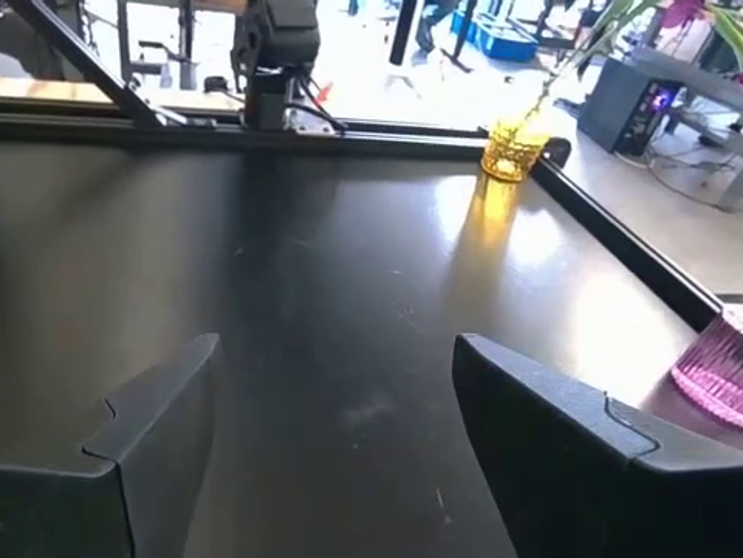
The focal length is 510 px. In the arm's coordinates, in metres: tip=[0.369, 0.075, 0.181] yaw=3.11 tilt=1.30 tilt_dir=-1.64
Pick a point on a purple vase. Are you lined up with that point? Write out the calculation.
Purple vase: pixel (736, 369)
Going straight down, the gripper lands: below the picture
Error right in the picture ≈ 0.317 m
Error up in the picture ≈ 0.169 m
Picture right, in the arm's axes = (cos(yaw), sin(yaw)) = (cos(3.11), sin(3.11)) = (-1.000, 0.032)
Picture up, in the arm's axes = (-sin(yaw), cos(yaw)) = (-0.032, -1.000)
Move = error right × picture right + error up × picture up = 0.317 × (-1.000, 0.032) + 0.169 × (-0.032, -1.000) = (-0.322, -0.159) m
Target = tip + move = (0.369, 0.075) + (-0.322, -0.159) = (0.047, -0.084) m
Distance to move = √((-0.322)² + (-0.159)²) = 0.359 m
Lined up (within 0.02 m)? 0.359 ≥ 0.02, so no
